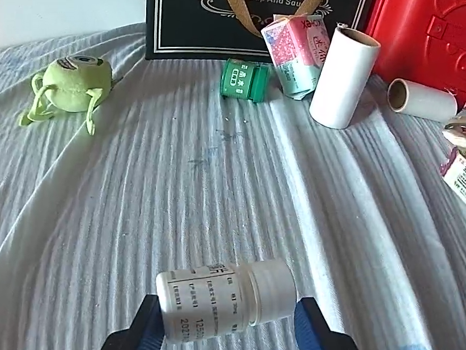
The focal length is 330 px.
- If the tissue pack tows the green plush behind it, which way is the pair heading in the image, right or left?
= right
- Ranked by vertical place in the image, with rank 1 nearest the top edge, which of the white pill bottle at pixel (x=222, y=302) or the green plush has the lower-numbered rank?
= the green plush
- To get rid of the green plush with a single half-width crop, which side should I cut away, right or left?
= left
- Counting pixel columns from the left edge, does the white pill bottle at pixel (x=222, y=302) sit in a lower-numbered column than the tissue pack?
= yes
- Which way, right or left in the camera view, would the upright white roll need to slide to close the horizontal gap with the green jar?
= left
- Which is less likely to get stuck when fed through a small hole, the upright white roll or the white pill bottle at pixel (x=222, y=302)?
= the white pill bottle
